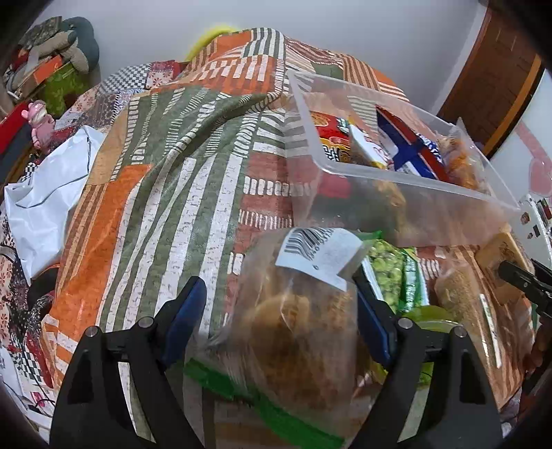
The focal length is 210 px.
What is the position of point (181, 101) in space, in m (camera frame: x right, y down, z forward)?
(-0.108, -0.139, 0.194)

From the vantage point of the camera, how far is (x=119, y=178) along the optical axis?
16.5 centimetres

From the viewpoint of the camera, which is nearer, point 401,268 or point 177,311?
point 177,311

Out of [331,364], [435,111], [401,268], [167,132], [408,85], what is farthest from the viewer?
[435,111]

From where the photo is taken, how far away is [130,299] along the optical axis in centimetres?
10.7

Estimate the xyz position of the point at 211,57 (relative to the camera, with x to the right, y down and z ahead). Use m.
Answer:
(-0.183, -0.465, 0.440)

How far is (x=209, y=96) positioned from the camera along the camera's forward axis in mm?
203

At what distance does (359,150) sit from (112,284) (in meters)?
0.204

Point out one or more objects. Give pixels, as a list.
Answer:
- clear cookie bag (297, 321)

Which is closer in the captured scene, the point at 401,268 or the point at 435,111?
the point at 401,268

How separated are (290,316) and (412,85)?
222.8 cm

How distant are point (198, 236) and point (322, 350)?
0.348 feet

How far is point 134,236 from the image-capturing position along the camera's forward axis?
14.3 cm

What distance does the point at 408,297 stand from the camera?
10.7 centimetres

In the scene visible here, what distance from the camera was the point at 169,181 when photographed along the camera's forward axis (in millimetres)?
166

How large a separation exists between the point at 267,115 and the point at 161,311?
22.2 centimetres

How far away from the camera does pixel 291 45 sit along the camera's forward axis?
438mm

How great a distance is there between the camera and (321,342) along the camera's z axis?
6.3 cm
